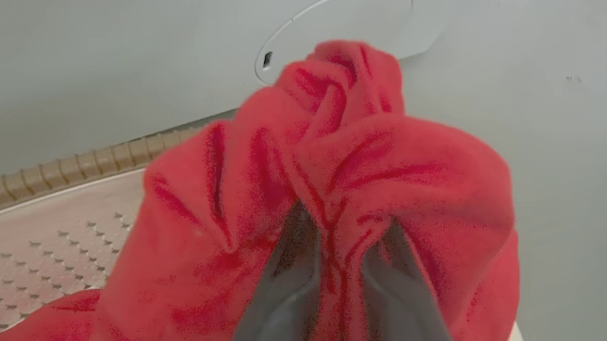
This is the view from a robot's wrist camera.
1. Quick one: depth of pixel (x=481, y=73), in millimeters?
It's 434 millimeters away.
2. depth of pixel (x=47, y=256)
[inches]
Looks like 9.8 inches.
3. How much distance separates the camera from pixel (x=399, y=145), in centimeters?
It's roughly 10.0 centimeters from the lens.
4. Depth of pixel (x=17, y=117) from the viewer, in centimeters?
25.9 centimeters.
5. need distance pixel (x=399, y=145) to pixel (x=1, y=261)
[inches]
They're about 8.7 inches apart.
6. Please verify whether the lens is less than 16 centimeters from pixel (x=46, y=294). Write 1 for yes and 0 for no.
0
